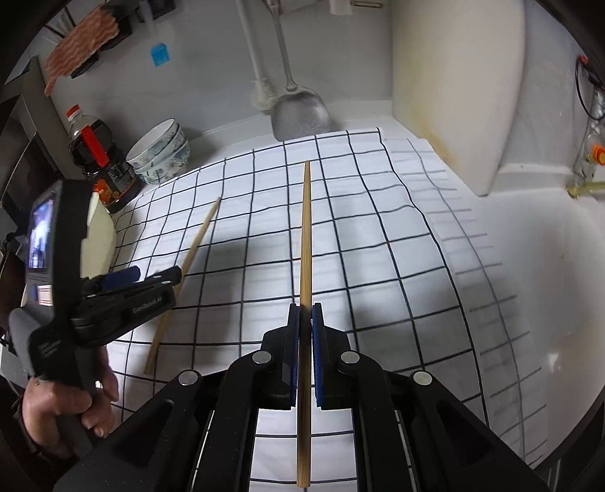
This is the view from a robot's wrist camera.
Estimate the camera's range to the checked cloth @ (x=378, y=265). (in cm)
Approximately 20.1 cm
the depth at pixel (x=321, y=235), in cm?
Approximately 23.2 cm
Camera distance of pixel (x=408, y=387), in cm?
Approximately 6.3 cm
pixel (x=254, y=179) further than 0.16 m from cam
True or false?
True
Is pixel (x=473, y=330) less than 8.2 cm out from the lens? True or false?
False
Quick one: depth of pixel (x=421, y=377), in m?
Approximately 0.063 m
